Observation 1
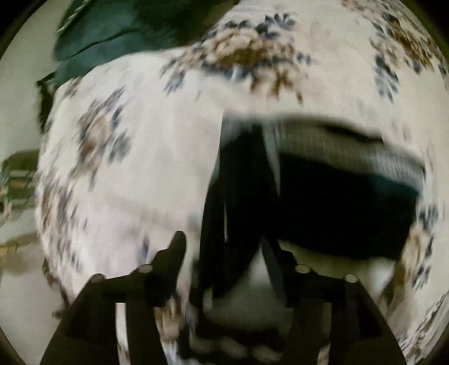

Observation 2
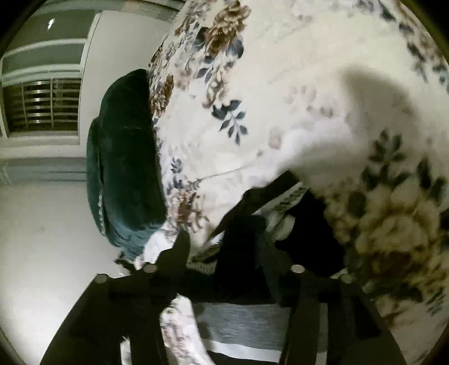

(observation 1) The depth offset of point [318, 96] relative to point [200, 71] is -1.1 inches.
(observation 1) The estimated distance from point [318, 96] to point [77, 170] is 13.9 inches.
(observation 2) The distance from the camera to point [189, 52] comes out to 11.1 inches.
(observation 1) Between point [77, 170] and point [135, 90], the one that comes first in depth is point [135, 90].
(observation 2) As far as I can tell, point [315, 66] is 4.9 inches from the camera.
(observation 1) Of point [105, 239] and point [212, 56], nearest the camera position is point [212, 56].
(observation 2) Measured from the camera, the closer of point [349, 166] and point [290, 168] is point [349, 166].
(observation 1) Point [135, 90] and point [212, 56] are 4.3 inches apart.
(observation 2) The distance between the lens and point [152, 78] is 17.6 inches.
